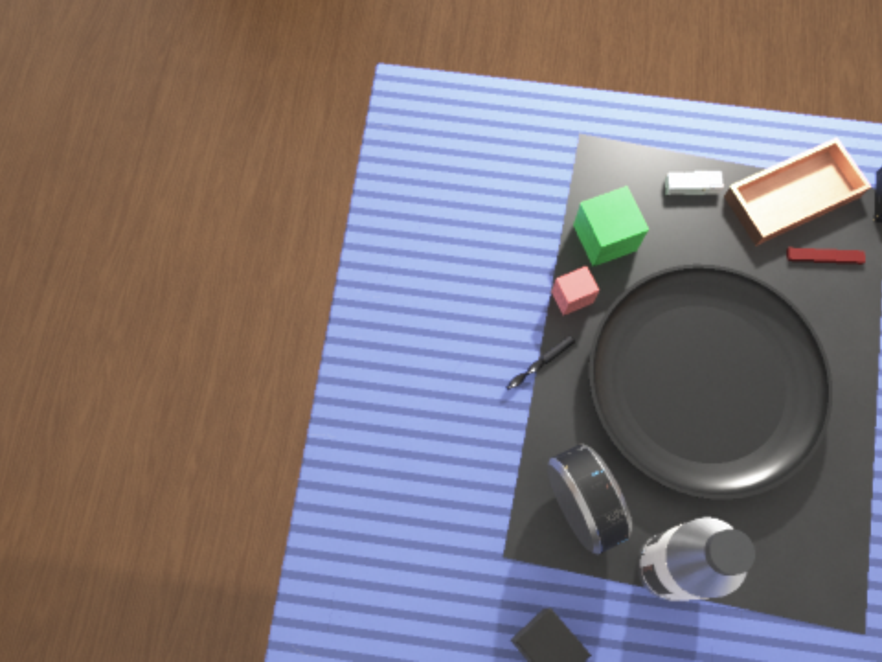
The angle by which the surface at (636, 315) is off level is 19 deg.
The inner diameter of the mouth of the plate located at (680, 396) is 0.207 m.
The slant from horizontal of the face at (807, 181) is 0 deg.
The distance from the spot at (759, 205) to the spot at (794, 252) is 0.058 m.
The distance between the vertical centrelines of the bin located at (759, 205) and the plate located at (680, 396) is 0.216 m.
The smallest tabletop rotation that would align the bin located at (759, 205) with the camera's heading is 64 deg.
